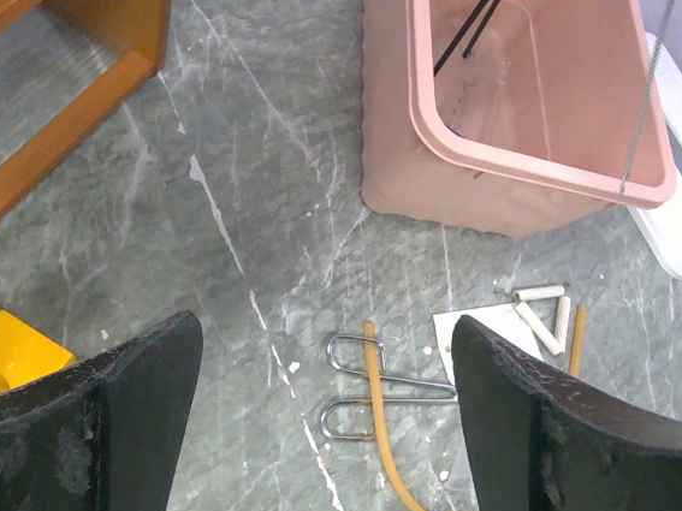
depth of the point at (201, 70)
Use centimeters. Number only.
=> 42.5
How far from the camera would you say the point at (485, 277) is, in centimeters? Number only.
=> 46.3
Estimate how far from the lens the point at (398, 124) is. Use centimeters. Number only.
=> 33.5
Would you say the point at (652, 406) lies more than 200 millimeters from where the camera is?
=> yes
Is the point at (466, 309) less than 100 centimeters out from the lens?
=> yes
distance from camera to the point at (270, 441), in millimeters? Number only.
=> 352
